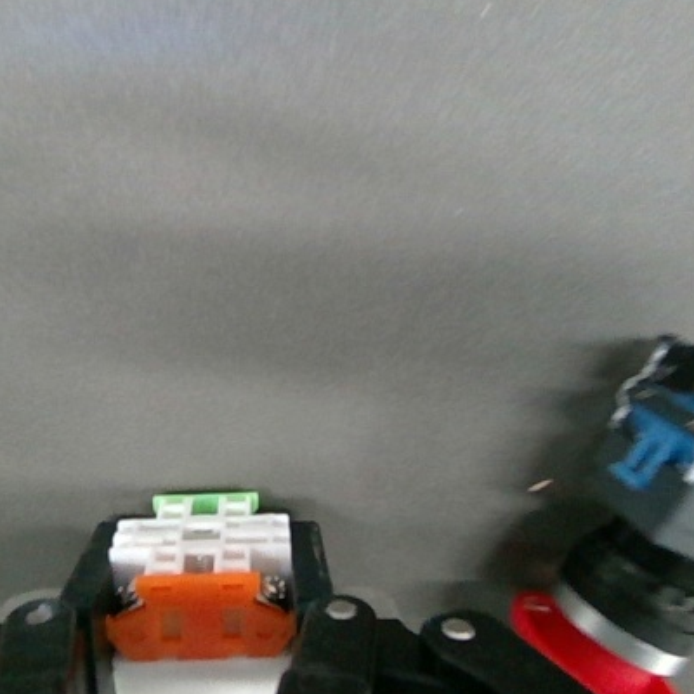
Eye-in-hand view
i need the depth for the orange block
1. 13 centimetres
2. 7 centimetres
1. 13 centimetres
From end to end, how long is the orange block?
1. 7 centimetres
2. 3 centimetres
2. 3 centimetres
